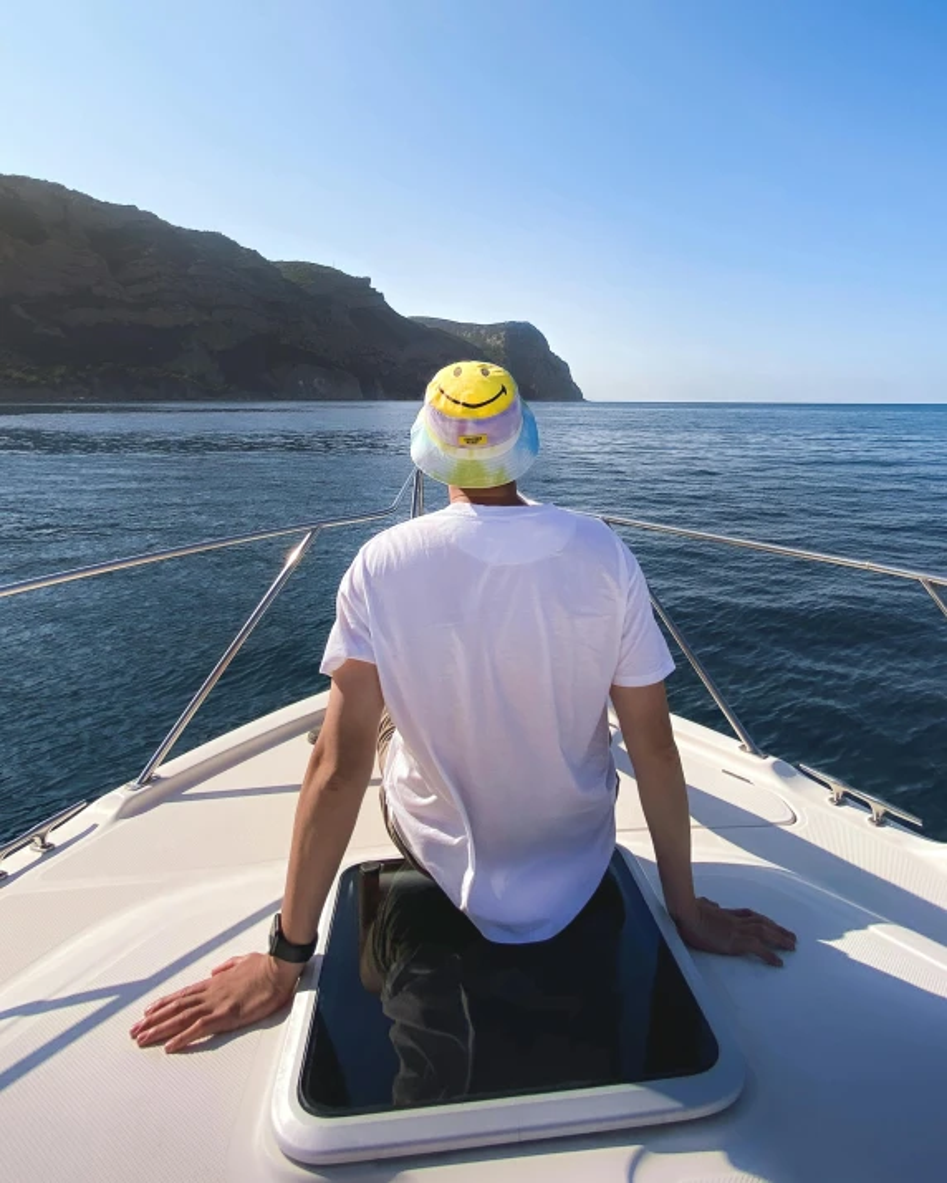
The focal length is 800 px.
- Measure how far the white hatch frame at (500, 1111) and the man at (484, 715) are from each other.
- 0.506 m
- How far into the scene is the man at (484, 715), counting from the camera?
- 1.183 m
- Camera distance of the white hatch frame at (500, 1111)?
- 1.025 m
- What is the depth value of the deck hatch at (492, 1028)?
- 1.135 m
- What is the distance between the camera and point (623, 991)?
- 1.200 m
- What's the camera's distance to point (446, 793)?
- 1.260 m
